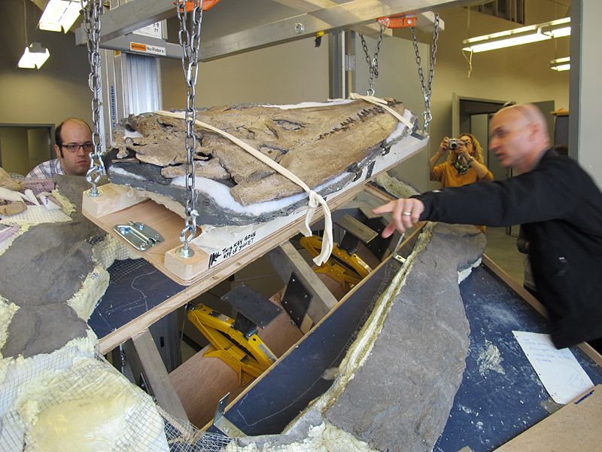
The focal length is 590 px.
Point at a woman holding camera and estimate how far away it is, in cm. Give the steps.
Pixel: (460, 163)
Edge pixels: (446, 136), (484, 231)
Apparent size = sqrt((484 - 446)^2 + (231 - 136)^2) = 102 px
True size ≈ 68.6 cm
Depth = focal length * true size / apparent size = 590 * 68.6 / 102 = 396.8 cm
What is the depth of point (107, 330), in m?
1.87
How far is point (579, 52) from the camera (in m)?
2.40
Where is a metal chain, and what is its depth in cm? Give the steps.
Pixel: (430, 70)
Edge pixels: (424, 130), (435, 13)
Apparent size = sqrt((435 - 424)^2 + (130 - 13)^2) = 118 px
True size ≈ 54.4 cm
Depth = focal length * true size / apparent size = 590 * 54.4 / 118 = 272.0 cm
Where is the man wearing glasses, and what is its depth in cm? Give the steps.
Pixel: (68, 151)
Edge pixels: (48, 178), (87, 124)
Apparent size = sqrt((87 - 48)^2 + (178 - 124)^2) = 67 px
True size ≈ 33.6 cm
Depth = focal length * true size / apparent size = 590 * 33.6 / 67 = 295.9 cm
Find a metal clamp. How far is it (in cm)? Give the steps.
Pixel: (138, 235)
Edge pixels: (113, 227), (162, 241)
Apparent size = sqrt((162 - 113)^2 + (241 - 227)^2) = 51 px
True size ≈ 16.1 cm
Depth = focal length * true size / apparent size = 590 * 16.1 / 51 = 186.3 cm
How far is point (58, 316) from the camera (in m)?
1.78
